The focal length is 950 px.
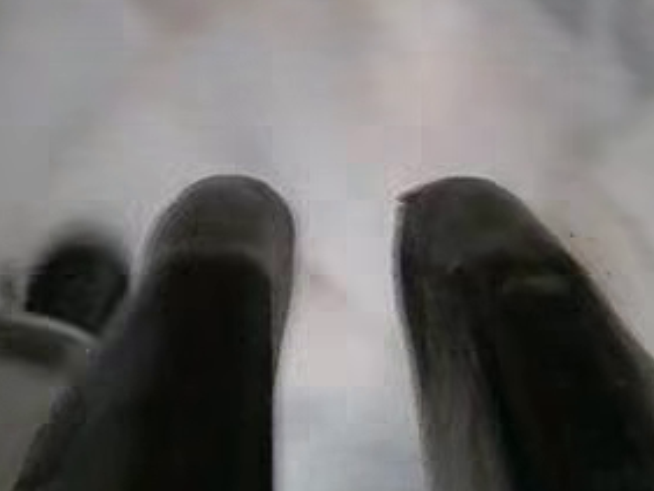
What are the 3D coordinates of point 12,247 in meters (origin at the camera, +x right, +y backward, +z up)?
(-0.214, -0.625, -0.002)

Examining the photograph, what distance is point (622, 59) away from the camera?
0.767m

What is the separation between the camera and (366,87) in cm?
68.8

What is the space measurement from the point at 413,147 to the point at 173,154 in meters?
0.181

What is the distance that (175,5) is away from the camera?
63.8 centimetres

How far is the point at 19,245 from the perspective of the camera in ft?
2.054

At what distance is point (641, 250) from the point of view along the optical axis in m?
0.801

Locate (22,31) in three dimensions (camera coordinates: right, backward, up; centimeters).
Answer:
(-20.6, -60.8, 14.3)

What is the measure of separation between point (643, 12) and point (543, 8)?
0.100m

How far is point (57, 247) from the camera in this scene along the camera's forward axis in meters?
0.636

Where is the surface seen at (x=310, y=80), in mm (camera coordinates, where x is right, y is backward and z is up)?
(-14, -674, 119)

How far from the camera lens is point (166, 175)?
0.652 meters

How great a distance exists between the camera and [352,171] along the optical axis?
0.693 metres

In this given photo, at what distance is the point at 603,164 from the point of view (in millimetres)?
772
